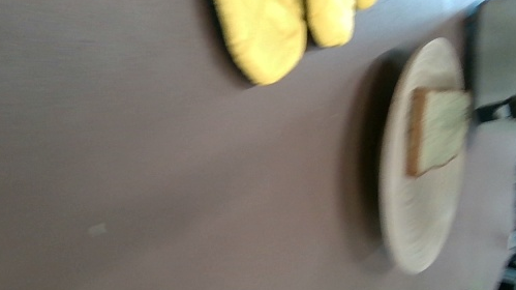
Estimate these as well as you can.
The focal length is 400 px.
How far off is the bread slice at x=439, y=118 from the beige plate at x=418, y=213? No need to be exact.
141 mm

